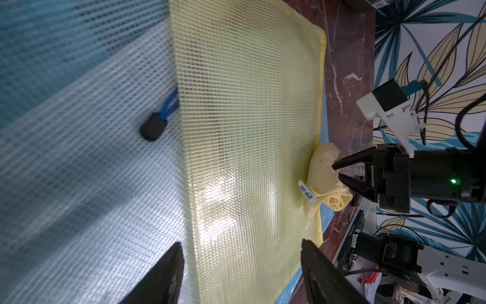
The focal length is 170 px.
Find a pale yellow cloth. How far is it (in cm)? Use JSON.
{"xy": [328, 188], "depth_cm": 22.4}
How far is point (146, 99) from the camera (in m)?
0.12
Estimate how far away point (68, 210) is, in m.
0.10
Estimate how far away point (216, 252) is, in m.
0.17
